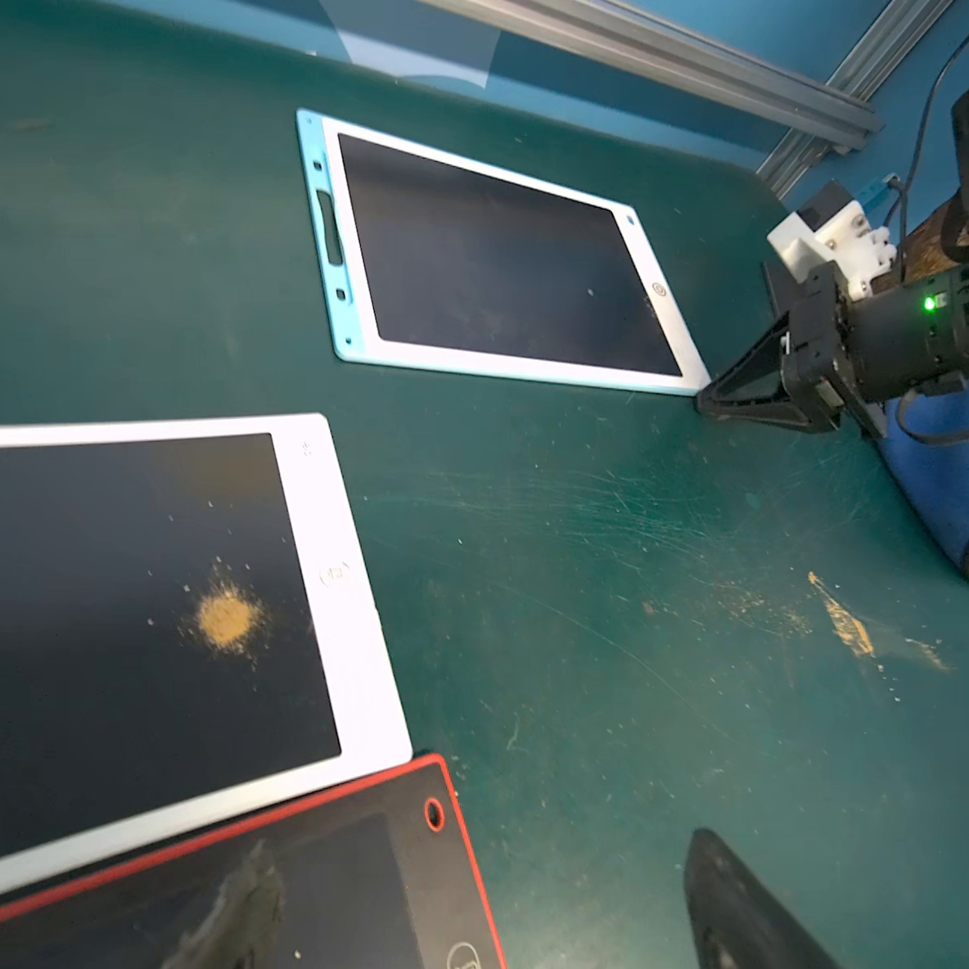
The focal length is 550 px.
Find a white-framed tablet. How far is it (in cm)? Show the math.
Pixel: (43, 636)
Endpoints: (46, 425), (57, 874)
Apparent size = sqrt((57 - 46)^2 + (874 - 425)^2) = 449 px
Actual size: about 14.6 cm
Distance from the camera = focal length * actual size / apparent size = 550 * 14.6 / 449 = 17.9 cm
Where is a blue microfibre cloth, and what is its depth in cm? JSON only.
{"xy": [960, 482], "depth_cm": 42.6}
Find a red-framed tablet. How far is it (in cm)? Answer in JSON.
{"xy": [333, 888], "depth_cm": 18.9}
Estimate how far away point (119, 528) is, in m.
0.206
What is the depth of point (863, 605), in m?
0.380
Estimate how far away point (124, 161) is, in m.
0.276
